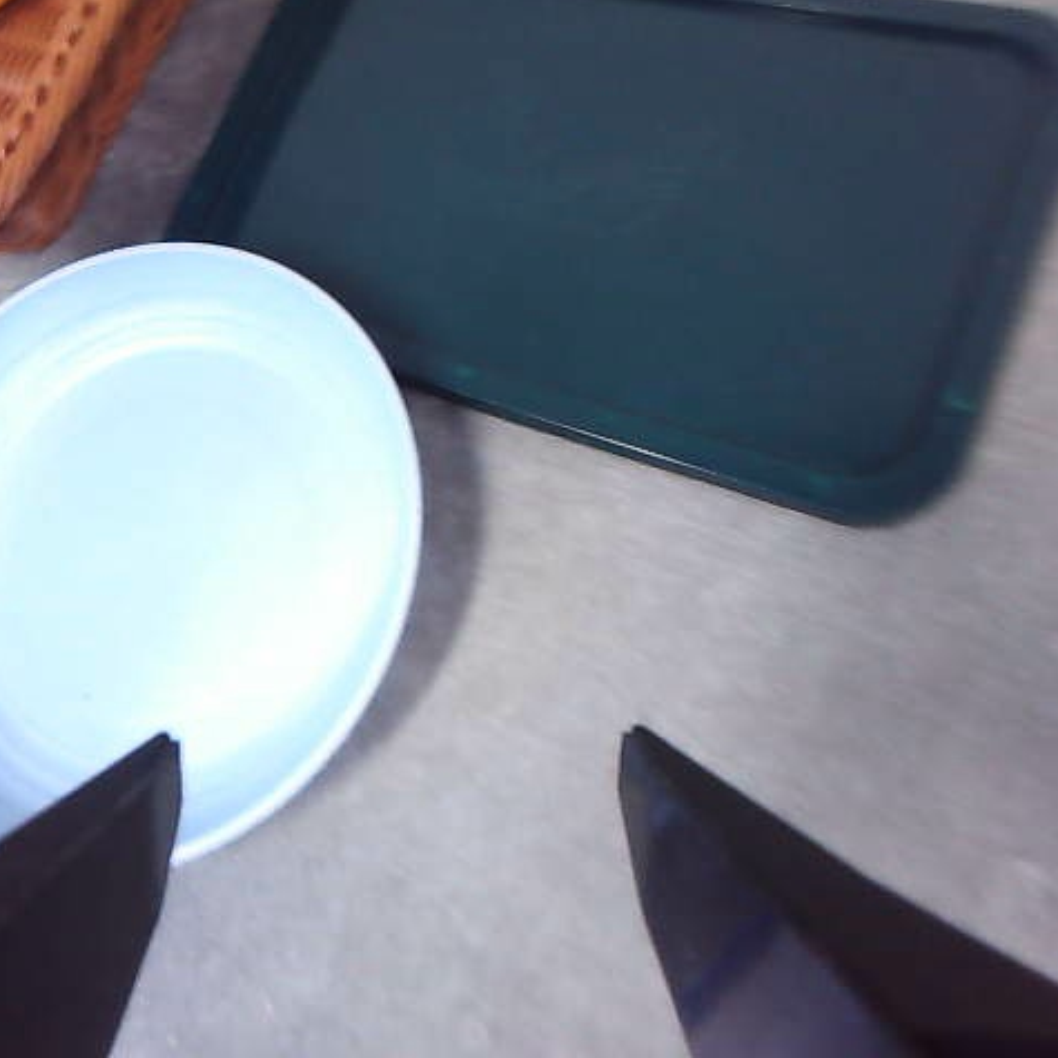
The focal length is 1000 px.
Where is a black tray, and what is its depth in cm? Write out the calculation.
Location: (704, 232)
Opposite edges: (259, 54), (1017, 293)
Span in the image = sqrt((1017 - 259)^2 + (293 - 54)^2) = 795 px
Actual span ≈ 26.7 cm
Distance from the camera = focal length * actual span / span in the image = 1000 * 26.7 / 795 = 33.6 cm
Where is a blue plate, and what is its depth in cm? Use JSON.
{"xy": [141, 513], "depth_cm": 33.9}
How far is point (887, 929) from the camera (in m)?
0.076
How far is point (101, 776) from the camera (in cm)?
10.8
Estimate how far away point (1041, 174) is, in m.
0.279
